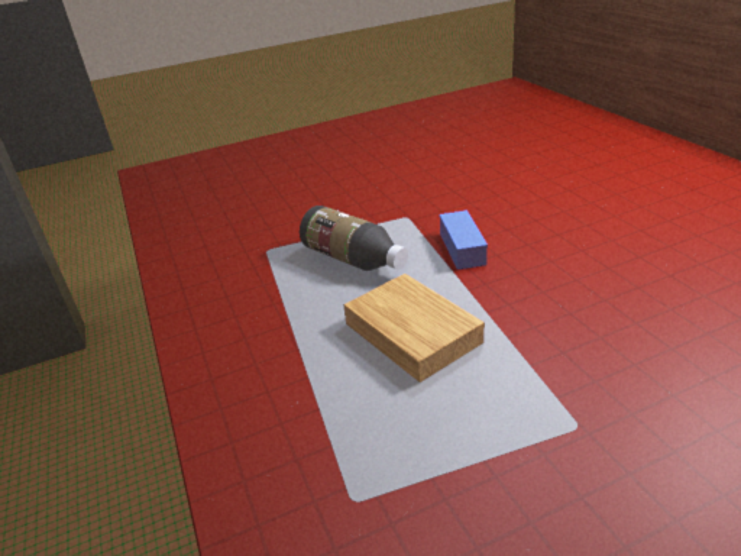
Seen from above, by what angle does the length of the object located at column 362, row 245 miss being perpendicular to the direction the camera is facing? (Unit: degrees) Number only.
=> 41
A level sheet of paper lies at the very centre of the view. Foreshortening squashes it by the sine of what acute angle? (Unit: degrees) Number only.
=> 34
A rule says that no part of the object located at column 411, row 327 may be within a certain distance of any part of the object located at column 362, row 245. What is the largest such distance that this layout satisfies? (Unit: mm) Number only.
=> 24
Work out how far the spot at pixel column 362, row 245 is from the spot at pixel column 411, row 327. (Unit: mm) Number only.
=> 165
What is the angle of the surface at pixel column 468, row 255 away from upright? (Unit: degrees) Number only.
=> 1
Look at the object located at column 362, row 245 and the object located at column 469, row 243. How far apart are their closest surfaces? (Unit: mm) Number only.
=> 64
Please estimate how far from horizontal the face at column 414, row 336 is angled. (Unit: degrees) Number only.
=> 0
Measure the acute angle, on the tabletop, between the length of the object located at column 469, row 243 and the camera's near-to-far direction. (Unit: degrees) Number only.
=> 4
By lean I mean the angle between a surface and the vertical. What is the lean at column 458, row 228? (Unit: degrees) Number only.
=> 89
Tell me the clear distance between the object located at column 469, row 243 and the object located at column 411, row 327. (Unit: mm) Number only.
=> 83
